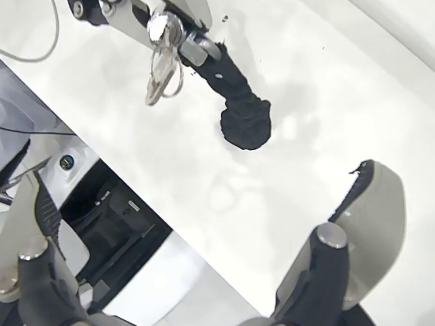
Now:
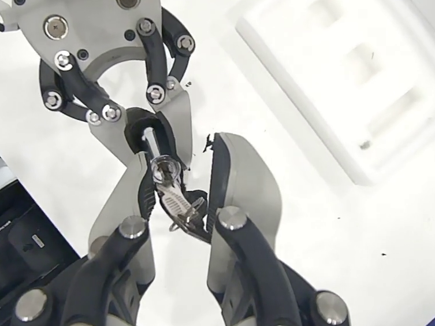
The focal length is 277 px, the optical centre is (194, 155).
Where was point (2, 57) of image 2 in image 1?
[57, 43]
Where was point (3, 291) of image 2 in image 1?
[113, 250]
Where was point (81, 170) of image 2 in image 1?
[142, 130]
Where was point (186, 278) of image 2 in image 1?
[259, 222]
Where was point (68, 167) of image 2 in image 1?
[130, 129]
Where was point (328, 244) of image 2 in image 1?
[426, 170]
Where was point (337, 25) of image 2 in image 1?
out of view
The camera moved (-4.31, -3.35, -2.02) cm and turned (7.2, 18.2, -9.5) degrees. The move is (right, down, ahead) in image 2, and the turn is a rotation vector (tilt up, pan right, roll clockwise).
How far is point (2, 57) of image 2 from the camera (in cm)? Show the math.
Same point in image 1: (57, 43)
Lens distortion: too large to triangulate
Estimated depth ≈ 41.2 cm
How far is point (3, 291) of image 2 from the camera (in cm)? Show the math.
Same point in image 1: (113, 250)
Lens distortion: too large to triangulate
Estimated depth ≈ 69.6 cm
